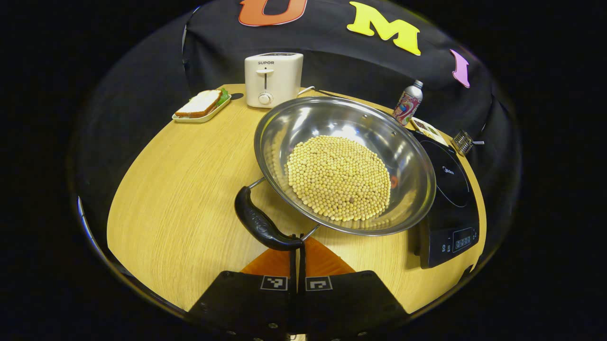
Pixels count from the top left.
How far does the camera sit from the pot @ (344,163)? -> around 23.2 cm
depth of the counter @ (180,189) -> around 17.6 cm
Can you tell me whether the point at (379,264) or the point at (379,134) is closer to the camera? -> the point at (379,264)
distance the pot @ (344,163) and the point at (301,128) -> around 9.8 cm
Is the point at (190,135) farther from the camera than the point at (394,185), or is it the other way around? -> the point at (190,135)
